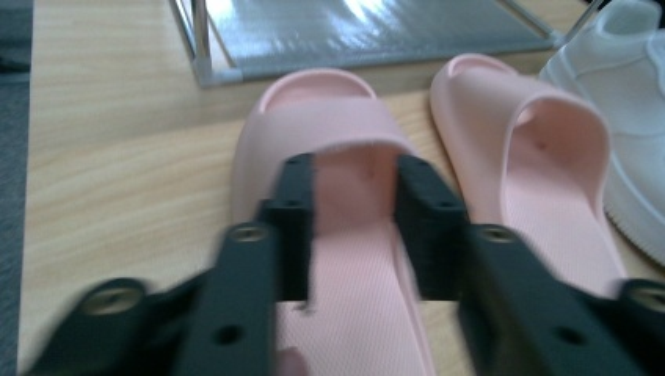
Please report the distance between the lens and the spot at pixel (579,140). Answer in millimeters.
248
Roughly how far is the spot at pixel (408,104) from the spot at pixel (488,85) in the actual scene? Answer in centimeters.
8.1
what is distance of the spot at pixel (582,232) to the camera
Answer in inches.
8.8
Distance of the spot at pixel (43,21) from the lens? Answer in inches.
11.1
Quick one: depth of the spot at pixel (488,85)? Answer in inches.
9.9
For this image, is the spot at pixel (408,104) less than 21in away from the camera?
Yes
